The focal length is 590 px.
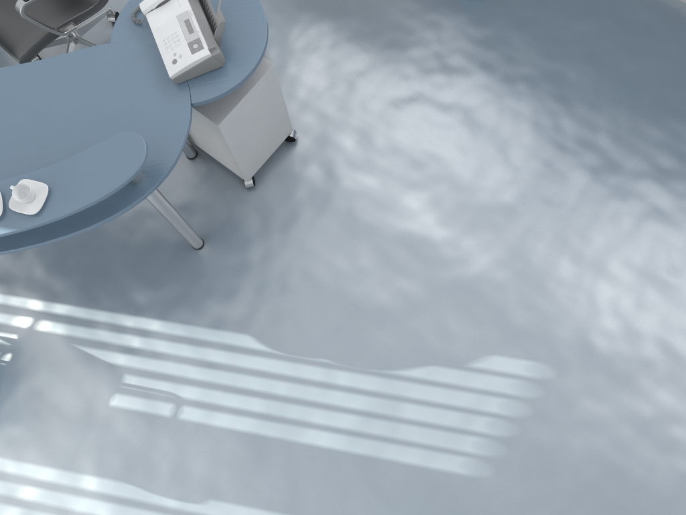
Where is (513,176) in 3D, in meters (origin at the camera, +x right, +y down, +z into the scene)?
(0.82, -0.39, 2.87)

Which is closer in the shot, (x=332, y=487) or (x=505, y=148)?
(x=332, y=487)

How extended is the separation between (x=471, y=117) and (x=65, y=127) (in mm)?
1856

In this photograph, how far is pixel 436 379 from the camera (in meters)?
2.60

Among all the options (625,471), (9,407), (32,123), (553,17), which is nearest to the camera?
(32,123)

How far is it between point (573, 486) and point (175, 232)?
2.11 metres

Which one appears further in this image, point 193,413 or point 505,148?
point 505,148

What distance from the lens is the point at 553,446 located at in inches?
98.0

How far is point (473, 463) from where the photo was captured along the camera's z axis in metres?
2.49

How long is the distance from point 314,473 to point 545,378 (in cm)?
107

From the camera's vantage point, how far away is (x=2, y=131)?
224 centimetres

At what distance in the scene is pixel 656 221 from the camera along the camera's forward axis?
2752mm

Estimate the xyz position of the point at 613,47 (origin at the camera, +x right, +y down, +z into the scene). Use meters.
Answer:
(1.39, -1.07, 3.04)

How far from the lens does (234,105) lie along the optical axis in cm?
239

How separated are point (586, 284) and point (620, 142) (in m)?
0.75

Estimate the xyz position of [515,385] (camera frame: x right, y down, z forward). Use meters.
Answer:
(0.75, 0.55, 2.57)

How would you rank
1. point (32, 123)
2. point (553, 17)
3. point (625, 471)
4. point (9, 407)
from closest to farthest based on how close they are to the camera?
point (32, 123)
point (625, 471)
point (9, 407)
point (553, 17)

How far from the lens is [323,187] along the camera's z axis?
291 cm

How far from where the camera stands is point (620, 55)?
303 cm

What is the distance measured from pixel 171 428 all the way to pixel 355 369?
85cm

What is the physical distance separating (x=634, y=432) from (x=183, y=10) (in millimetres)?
2479

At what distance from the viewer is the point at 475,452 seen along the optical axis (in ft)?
8.20

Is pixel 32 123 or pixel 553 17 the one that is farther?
pixel 553 17
